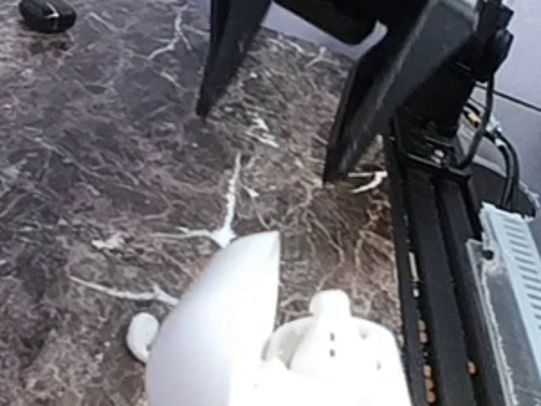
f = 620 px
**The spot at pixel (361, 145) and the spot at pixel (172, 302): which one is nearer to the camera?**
spot at pixel (361, 145)

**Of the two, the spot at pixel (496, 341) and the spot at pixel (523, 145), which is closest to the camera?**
spot at pixel (496, 341)

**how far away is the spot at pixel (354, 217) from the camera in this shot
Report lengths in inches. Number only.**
16.8

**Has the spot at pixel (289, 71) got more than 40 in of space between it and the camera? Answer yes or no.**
no

